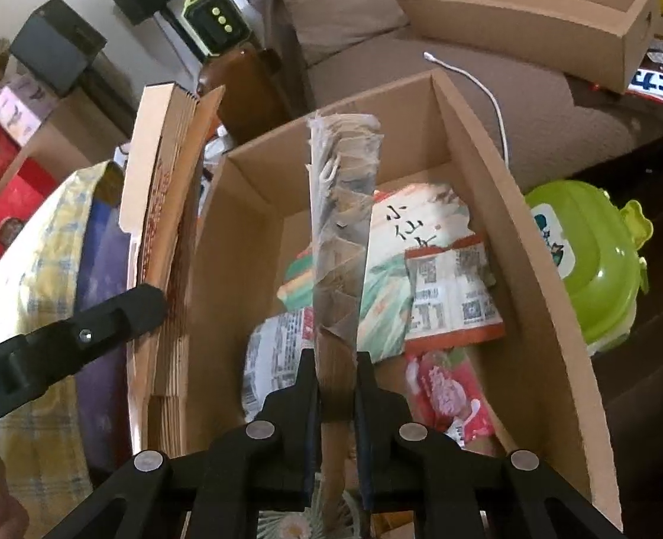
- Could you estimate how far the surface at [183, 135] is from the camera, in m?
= 0.182
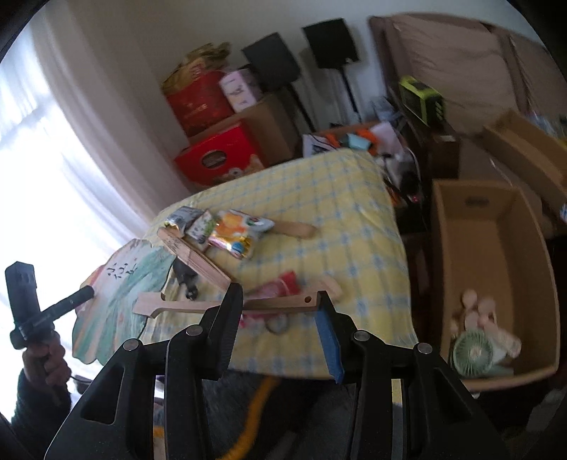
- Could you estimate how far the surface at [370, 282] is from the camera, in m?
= 0.212
